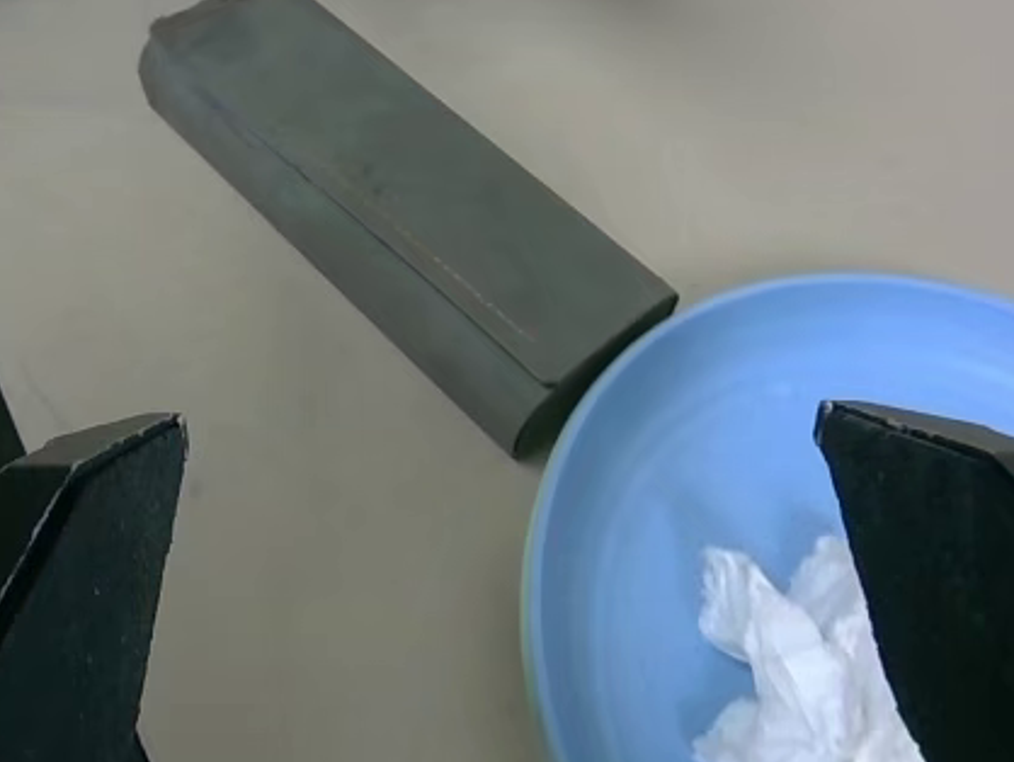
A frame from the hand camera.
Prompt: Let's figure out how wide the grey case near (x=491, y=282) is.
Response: 5.3 cm

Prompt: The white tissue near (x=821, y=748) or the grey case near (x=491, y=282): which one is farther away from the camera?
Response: The grey case

